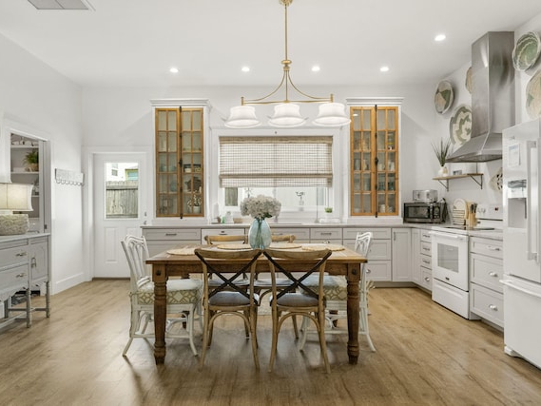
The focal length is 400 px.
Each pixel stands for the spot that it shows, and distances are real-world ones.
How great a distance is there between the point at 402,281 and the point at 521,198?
9.63ft

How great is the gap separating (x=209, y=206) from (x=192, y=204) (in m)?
0.32

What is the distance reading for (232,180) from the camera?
617 centimetres

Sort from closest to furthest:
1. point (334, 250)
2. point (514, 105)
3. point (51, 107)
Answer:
point (334, 250)
point (514, 105)
point (51, 107)

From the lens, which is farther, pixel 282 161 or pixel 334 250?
pixel 282 161

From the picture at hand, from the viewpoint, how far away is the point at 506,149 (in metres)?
3.19

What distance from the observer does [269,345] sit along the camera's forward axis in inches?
131

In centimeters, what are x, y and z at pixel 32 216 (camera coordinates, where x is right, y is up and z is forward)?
(-331, -19, 550)

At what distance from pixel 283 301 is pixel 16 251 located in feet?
8.55

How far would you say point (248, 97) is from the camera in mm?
6221

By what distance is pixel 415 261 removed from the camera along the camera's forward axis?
18.2ft

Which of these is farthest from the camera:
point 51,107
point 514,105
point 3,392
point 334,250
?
point 51,107

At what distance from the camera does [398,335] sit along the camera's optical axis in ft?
12.0

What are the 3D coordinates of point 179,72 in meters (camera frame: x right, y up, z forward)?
(-1.28, 1.82, 5.57)

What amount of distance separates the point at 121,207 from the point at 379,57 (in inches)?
174

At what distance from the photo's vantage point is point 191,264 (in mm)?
2990

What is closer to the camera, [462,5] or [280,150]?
[462,5]

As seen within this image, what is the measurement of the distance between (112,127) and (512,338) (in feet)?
19.0

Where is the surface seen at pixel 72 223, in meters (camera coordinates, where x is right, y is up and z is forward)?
(-2.90, -0.31, 5.79)

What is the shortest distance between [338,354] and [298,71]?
386 cm

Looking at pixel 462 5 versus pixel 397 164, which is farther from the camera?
pixel 397 164

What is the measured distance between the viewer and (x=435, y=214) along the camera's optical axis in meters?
5.55

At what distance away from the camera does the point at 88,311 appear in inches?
175
